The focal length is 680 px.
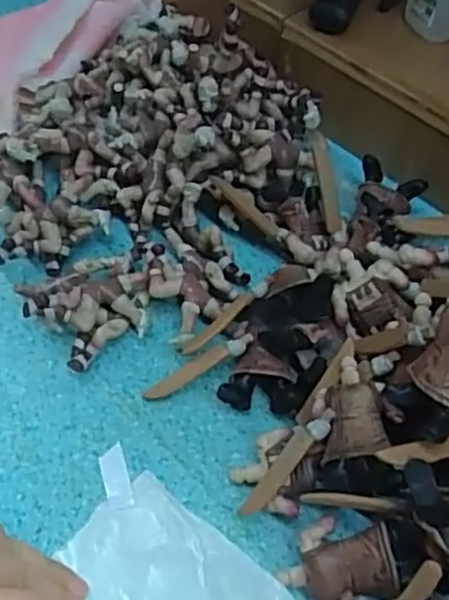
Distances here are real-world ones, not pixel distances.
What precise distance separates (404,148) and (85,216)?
0.187 meters

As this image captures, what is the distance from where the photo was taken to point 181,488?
30.4 cm

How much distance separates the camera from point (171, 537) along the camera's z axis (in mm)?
289

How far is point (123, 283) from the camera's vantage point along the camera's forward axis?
1.104ft

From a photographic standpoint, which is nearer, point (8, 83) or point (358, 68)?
point (358, 68)

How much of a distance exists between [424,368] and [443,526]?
5.9cm

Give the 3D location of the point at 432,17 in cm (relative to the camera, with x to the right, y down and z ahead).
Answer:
(11.8, -16.0, 38.6)

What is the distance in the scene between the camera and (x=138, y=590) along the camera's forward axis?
278 millimetres

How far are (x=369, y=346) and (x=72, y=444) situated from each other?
14.3 centimetres

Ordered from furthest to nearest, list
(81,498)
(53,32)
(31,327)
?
(53,32) → (31,327) → (81,498)

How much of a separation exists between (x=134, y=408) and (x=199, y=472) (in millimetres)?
44

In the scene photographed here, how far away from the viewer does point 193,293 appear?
33.9cm

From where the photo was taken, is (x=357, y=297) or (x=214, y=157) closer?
(x=357, y=297)

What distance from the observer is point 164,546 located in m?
0.287

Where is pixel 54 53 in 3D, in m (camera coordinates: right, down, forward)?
(-0.108, -0.157, 0.431)

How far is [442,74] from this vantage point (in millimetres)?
367

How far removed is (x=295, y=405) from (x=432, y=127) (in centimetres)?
17.4

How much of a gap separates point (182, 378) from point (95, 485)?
0.063 metres

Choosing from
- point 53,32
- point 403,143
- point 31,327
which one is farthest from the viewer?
point 53,32

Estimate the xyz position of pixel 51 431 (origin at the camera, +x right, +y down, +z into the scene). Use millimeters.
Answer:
(-81, 61, 317)

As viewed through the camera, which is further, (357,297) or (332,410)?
(357,297)

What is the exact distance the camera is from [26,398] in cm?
32.5

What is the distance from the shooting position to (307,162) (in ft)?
1.227
